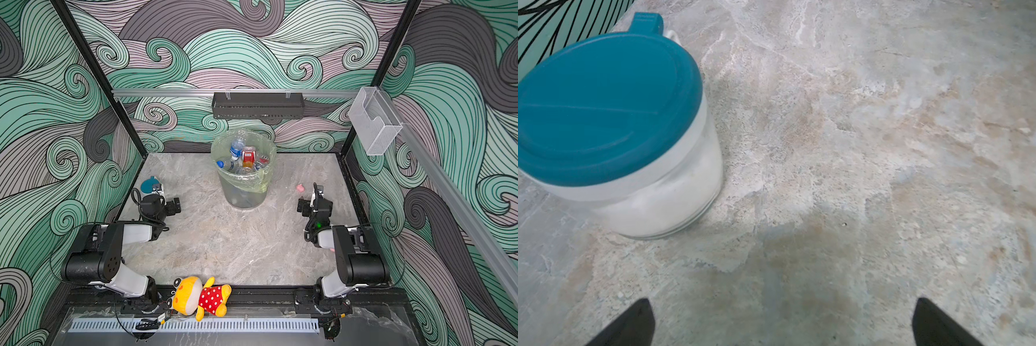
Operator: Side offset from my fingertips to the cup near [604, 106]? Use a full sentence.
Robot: The side-to-side move that centers the gripper on the cup near [604, 106] is 77 millimeters left.
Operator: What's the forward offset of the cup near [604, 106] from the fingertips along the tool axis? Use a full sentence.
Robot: The remaining forward travel before the fingers are even with the cup near [604, 106] is 54 millimeters.
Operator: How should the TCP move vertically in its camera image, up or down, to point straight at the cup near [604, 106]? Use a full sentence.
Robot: In the gripper's camera frame, the direction toward the cup near [604, 106] is up.
